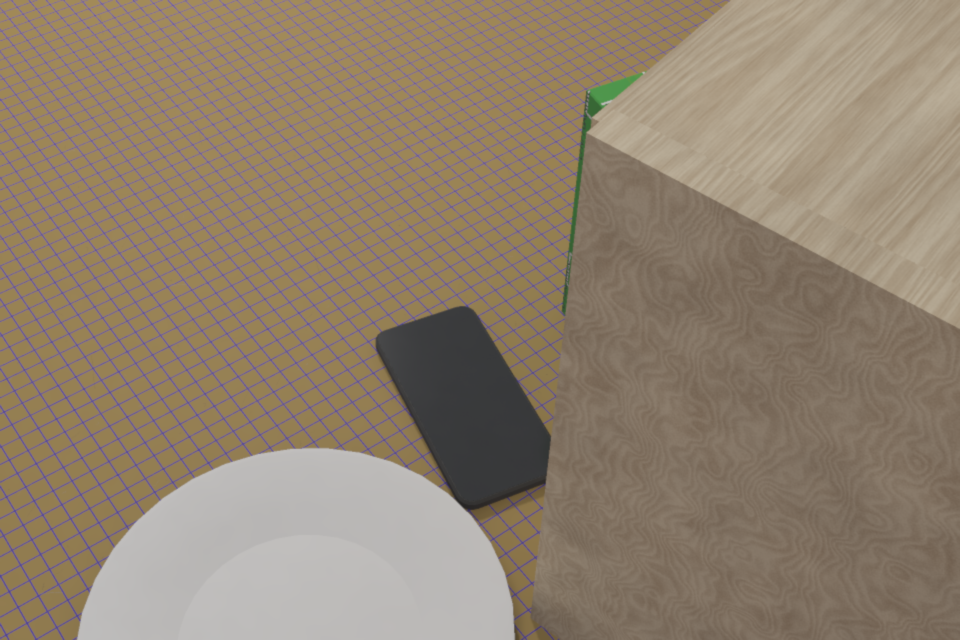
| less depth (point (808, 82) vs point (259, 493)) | point (808, 82) |
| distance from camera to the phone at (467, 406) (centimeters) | 78 |
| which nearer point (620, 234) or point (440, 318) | point (620, 234) |
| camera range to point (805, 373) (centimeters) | 43 |
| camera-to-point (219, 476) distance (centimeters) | 72 |
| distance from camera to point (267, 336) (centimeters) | 82 |
